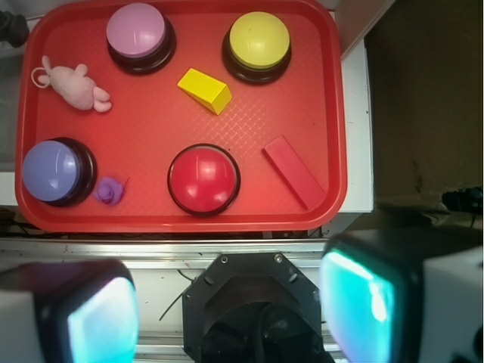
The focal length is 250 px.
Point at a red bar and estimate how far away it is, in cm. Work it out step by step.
Position in the image: (294, 172)
Opposite edges: (271, 142), (318, 204)
Apparent size = √((318 − 271)² + (204 − 142)²) = 78 px
Actual size ≈ 10.0 cm
Distance from the camera = focal length × actual size / apparent size = 250 × 10.0 / 78 = 32.1 cm
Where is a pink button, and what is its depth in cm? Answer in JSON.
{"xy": [138, 34], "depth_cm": 29.2}
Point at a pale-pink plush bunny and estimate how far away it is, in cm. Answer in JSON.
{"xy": [76, 85], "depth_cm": 29.6}
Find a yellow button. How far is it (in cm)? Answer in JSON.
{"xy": [259, 44], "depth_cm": 29.6}
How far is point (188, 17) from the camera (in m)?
0.33
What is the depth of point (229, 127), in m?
0.33
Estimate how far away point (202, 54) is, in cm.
33.0
